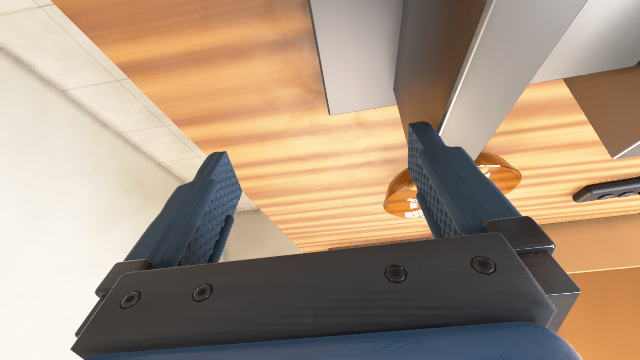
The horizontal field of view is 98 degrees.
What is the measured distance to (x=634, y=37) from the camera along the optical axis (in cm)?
13.6

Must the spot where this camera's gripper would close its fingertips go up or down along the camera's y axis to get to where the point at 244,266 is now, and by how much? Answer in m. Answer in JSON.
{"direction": "down", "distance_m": 0.032}

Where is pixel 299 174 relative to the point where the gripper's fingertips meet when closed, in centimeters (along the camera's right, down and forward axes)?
(-2.8, 0.3, 24.6)

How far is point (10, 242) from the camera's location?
2.961 ft

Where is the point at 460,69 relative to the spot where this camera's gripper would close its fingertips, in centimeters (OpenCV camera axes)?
(5.2, -2.9, -5.1)

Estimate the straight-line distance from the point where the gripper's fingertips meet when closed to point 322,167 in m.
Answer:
0.232

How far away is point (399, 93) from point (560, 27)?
0.391 ft

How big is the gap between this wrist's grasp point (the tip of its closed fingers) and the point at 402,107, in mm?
87

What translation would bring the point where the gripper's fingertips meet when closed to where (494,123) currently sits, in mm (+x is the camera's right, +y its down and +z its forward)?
(82, -15, -22)

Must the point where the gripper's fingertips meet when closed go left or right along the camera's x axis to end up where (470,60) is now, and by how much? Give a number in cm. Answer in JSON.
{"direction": "right", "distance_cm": 5.2}

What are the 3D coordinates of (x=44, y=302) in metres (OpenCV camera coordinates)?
(-0.955, 0.425, 0.975)

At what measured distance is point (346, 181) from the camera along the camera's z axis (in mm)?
431

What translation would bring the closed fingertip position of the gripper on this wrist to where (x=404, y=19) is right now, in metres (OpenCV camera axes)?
(0.050, -0.083, 0.012)

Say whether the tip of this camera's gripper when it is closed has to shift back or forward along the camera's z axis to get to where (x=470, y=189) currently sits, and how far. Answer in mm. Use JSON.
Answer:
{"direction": "back", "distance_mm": 62}

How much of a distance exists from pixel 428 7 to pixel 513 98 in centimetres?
5.4

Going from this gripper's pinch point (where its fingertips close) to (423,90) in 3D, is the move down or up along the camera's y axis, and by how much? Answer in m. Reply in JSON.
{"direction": "up", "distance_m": 0.036}

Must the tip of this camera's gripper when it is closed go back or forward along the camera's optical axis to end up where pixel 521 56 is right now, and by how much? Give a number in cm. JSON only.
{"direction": "back", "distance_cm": 5.7}

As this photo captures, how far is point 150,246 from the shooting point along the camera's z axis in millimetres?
94

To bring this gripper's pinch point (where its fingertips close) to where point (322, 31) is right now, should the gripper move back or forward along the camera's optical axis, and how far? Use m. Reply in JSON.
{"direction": "forward", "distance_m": 0.022}

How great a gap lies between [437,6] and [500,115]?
0.054m
